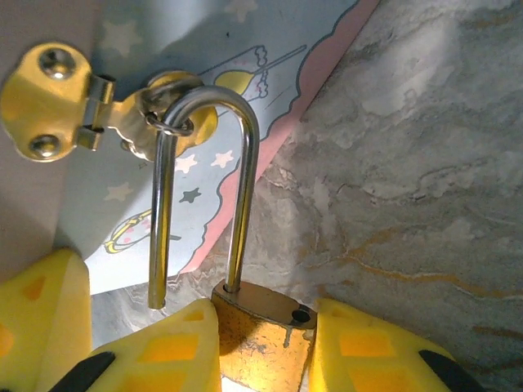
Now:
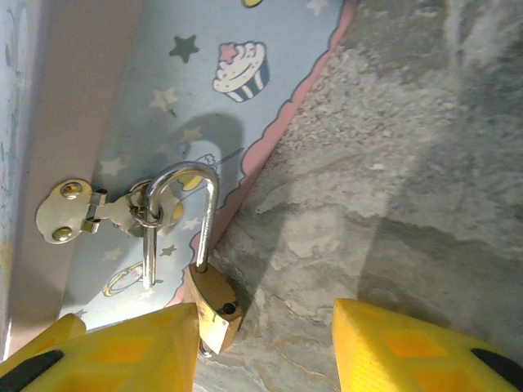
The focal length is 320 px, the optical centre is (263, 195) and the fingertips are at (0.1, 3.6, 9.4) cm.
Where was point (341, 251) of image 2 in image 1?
[457, 79]
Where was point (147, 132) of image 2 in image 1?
out of view
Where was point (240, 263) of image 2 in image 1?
[288, 161]
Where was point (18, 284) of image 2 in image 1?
out of view
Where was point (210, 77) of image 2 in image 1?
out of view
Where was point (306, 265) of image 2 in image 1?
[395, 124]
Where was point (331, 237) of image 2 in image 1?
[437, 65]
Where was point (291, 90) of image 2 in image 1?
out of view
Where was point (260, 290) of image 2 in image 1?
[321, 186]
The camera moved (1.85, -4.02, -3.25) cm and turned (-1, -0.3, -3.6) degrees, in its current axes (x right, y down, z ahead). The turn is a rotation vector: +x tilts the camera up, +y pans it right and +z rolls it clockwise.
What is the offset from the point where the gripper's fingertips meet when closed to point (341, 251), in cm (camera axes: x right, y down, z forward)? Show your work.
Match in image 1: (457, 79)
Lens distortion: small
With the camera's turn undone = (457, 79) rotated by (1, 0.3, 3.6) degrees = (468, 85)
Disparity in y = 85 − 251 = -166 px
Pixels from centre = 85 − 195 = -110 px
Depth = (focal length × move down − pixels from centre × move ahead) / disparity = (320 × (-4.02) − (-110) × (-3.25)) / (-166) = (-1286.4 − 357.5) / (-166) = -1643.9 / (-166) = 9.9 cm
Right of the camera = (x − centre x) × depth / focal length = (341 − 263) × 9.9 / 320 = 2.4 cm
Down from the camera = (y − centre y) × depth / focal length = (251 − 195) × 9.9 / 320 = 1.7 cm
From the fingertips = (right, down, depth) − fingertips = (2.4, 1.7, 9.9) − (0.1, 3.6, 9.4) = (2.3, -1.9, 0.5) cm
Between the fingers? maybe
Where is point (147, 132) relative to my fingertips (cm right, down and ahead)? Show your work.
Match in image 1: out of view, so can't triangulate
Depth by eye ≈ 8.5 cm
Right of the camera = (x − centre x) × depth / focal length = (147 − 263) × 8.5 / 320 = -3.1 cm
Down from the camera = (y − centre y) × depth / focal length = (132 − 195) × 8.5 / 320 = -1.7 cm
From the fingertips = (right, down, depth) − fingertips = (-3.1, -1.7, 8.5) − (0.1, 3.6, 9.4) = (-3.2, -5.3, -0.9) cm
Between the fingers? no
